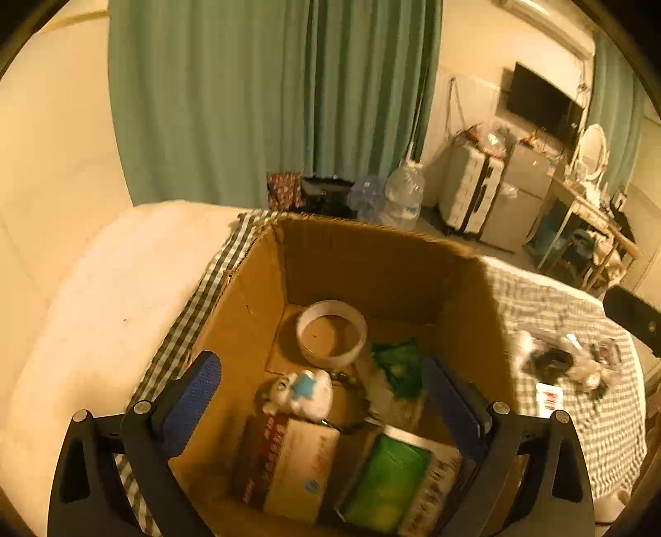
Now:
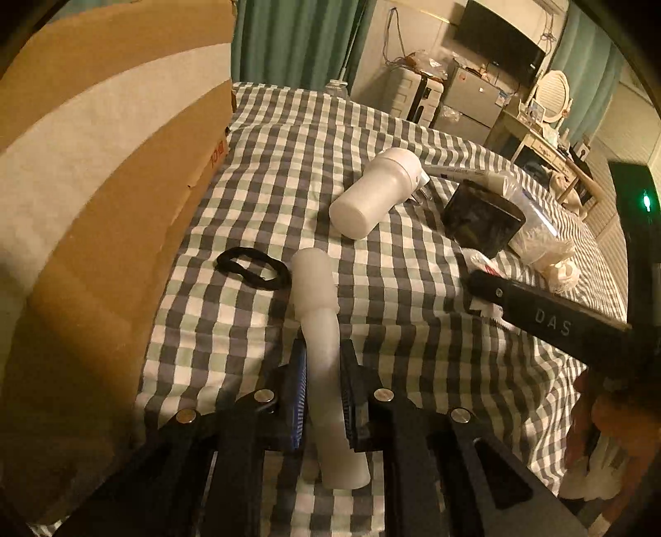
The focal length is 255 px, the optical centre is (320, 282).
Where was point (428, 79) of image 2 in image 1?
[490, 158]
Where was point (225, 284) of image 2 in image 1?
hidden
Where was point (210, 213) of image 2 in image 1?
hidden
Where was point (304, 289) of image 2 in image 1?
hidden
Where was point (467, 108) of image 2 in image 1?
[523, 182]
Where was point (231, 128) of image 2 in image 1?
hidden
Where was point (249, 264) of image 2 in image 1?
hidden
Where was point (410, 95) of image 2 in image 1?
[476, 175]
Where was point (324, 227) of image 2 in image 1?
hidden
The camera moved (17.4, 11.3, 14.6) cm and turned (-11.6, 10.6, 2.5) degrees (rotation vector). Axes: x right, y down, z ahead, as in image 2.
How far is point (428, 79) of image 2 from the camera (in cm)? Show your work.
In image 1: (490, 158)
Lens distortion: too large to triangulate
Depth by eye ~ 97.5 cm
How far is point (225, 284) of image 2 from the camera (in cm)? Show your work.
In image 1: hidden, so can't triangulate
Depth by eye ~ 14.4 cm
